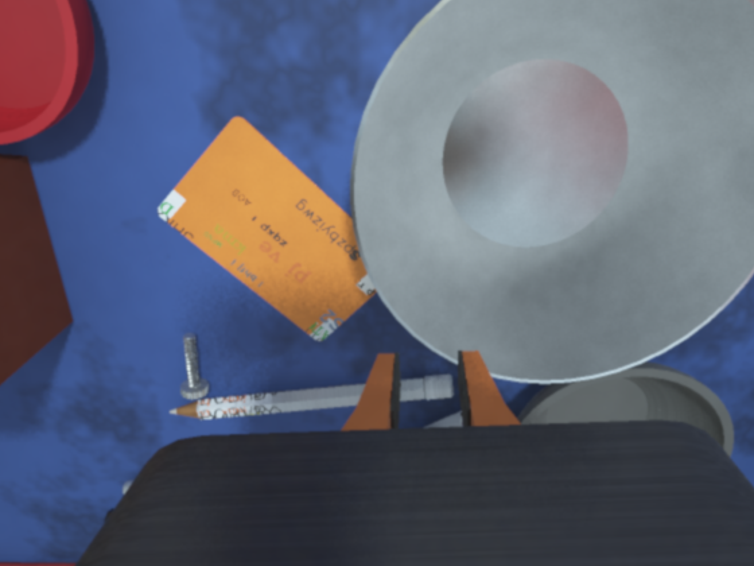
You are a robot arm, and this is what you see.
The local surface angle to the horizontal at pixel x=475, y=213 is 0°.
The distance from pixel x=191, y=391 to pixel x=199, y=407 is 11 millimeters.
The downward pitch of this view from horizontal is 64°.
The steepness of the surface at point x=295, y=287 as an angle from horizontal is 0°.
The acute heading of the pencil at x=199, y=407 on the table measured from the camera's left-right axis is 8°.
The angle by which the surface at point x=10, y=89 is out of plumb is 90°.
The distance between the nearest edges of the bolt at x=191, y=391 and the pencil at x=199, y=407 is 4 millimeters.
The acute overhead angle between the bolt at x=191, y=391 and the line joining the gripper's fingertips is 81°.
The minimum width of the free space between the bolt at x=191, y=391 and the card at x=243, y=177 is 33 millimeters.
